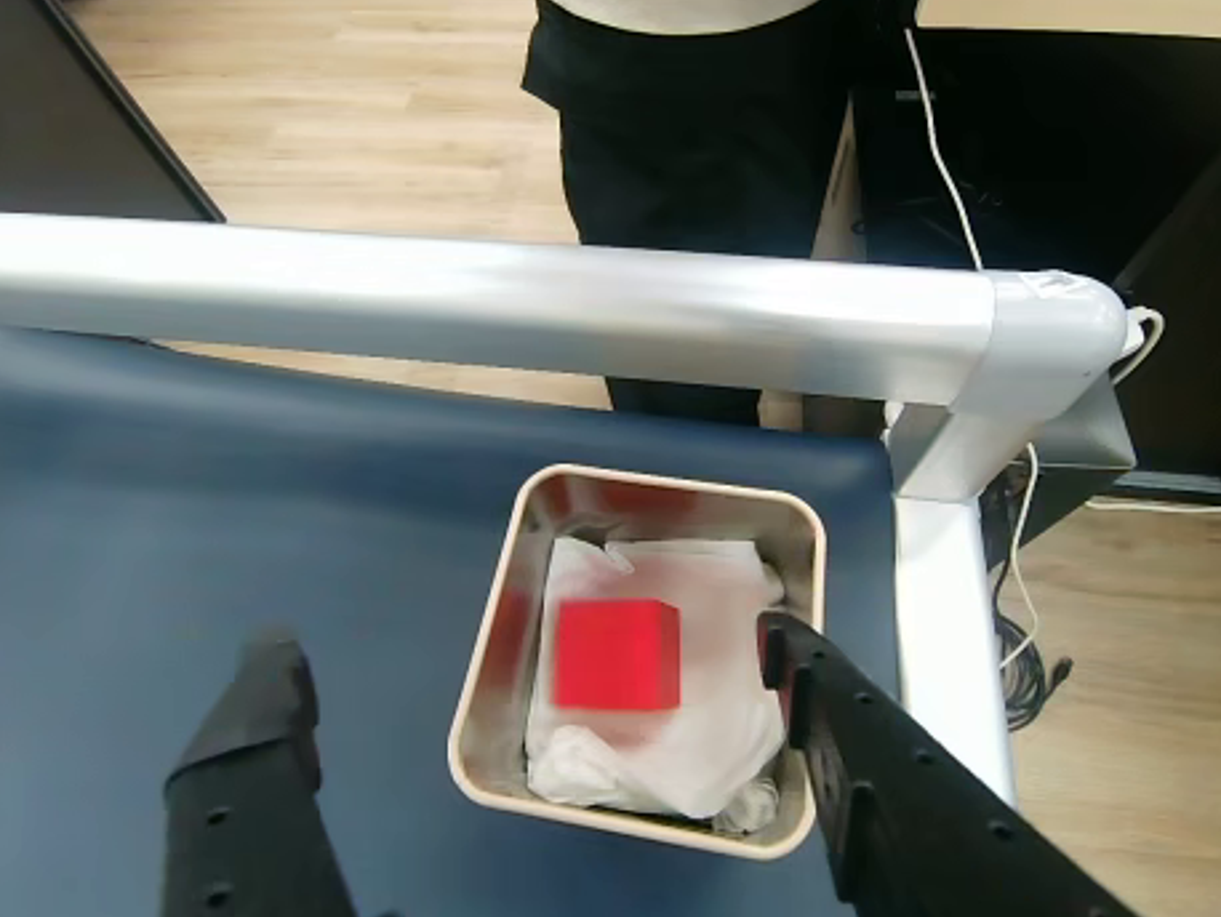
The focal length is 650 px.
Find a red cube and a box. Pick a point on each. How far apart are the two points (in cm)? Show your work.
Red cube: at (617, 646), depth ~ 16.6 cm
Box: at (587, 505), depth ~ 17.7 cm
Difference across the image ~ 3.6 cm
Depth difference = 17.7 - 16.6 = 1.1 cm
Straight-line distance = sqrt(difference across the image**2 + depth difference**2) = sqrt(3.6**2 + 1.1**2) = 3.8 cm
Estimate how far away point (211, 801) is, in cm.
8.5
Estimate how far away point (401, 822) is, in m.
0.200
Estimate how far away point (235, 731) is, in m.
0.097
